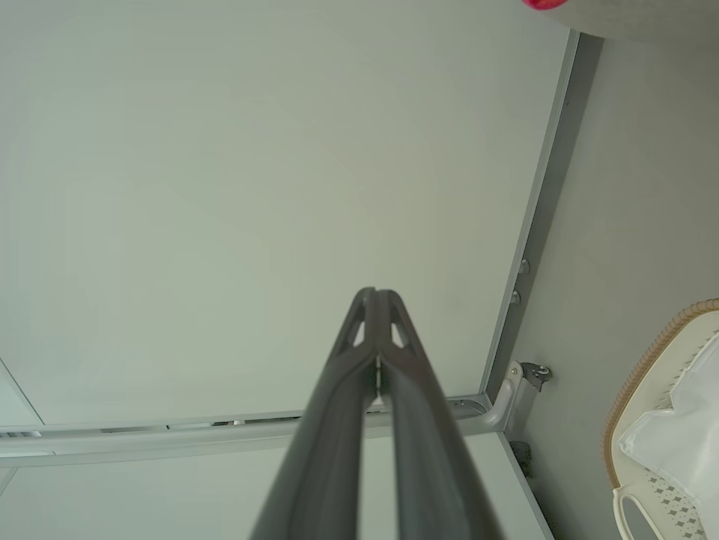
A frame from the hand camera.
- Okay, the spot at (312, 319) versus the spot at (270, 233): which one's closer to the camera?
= spot at (270, 233)
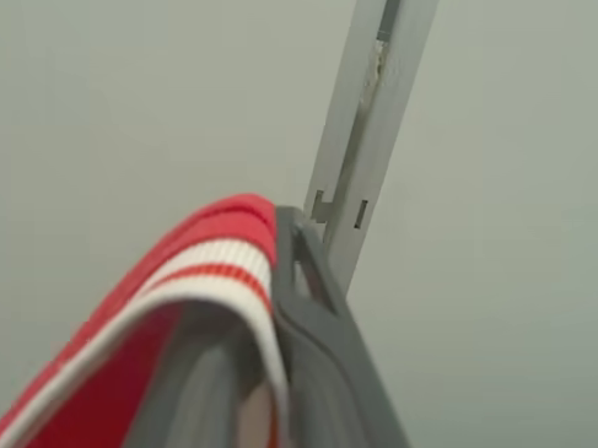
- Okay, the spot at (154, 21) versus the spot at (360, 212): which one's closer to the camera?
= spot at (154, 21)
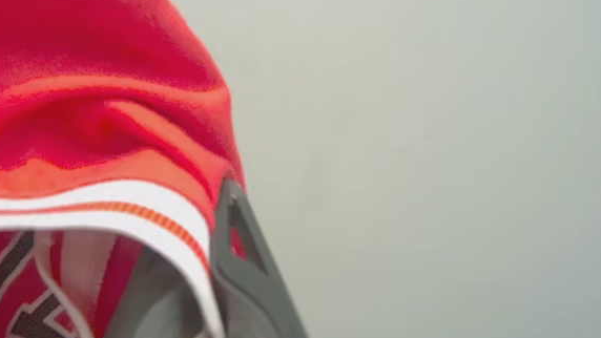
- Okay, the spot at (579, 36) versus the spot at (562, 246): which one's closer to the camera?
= spot at (579, 36)
